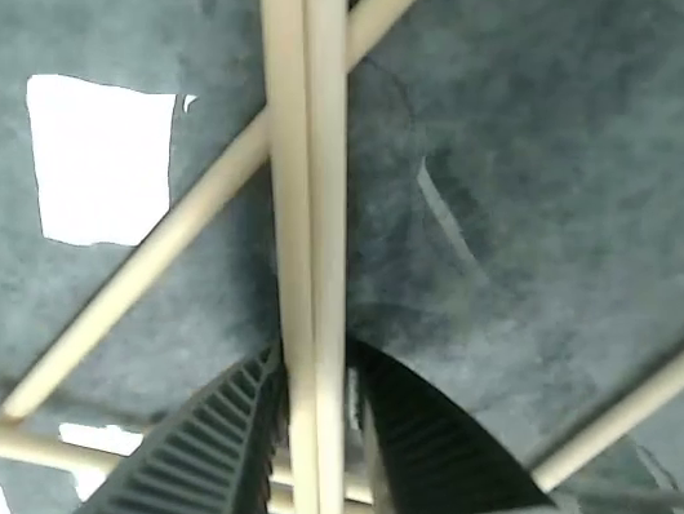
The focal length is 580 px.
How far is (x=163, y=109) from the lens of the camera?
0.09 metres

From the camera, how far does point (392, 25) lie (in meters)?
0.09

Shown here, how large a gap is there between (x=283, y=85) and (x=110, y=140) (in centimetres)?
3.2

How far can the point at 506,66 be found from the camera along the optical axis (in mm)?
93

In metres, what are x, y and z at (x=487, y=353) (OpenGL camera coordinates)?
(0.031, -0.021, -0.125)

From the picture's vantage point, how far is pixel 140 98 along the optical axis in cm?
9.3

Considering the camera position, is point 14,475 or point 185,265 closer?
point 185,265

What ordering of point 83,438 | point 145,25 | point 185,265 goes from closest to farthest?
point 145,25 → point 185,265 → point 83,438

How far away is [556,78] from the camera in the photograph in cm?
9.5

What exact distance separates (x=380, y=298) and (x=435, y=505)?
4.3 centimetres

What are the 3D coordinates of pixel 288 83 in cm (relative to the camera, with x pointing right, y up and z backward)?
(-0.8, 2.5, -8.3)

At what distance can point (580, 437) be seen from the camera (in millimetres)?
141

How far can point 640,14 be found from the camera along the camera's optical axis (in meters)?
0.09

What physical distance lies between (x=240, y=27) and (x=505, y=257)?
0.06 m

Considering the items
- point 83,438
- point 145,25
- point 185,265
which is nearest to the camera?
point 145,25

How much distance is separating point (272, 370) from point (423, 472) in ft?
0.11

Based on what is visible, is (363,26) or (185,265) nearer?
(363,26)

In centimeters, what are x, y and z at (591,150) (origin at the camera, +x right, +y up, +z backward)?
(4.4, 1.9, -10.2)

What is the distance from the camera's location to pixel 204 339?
0.12 meters

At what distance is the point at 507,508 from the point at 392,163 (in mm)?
57

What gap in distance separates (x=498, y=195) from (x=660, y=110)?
29 millimetres

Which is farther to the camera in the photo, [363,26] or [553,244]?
[553,244]

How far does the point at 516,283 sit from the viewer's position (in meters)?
0.12
